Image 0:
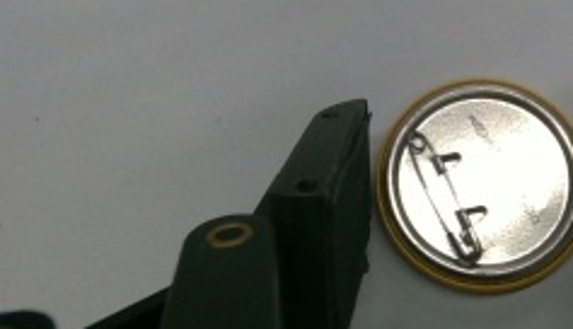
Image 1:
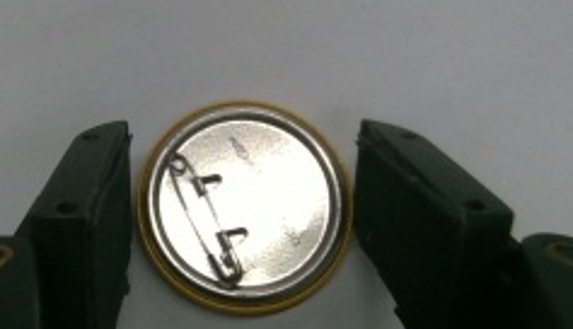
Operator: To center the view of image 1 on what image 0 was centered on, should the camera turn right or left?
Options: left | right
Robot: left
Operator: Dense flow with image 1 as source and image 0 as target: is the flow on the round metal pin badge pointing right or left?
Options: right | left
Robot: right
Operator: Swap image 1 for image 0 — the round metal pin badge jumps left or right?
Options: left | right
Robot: right
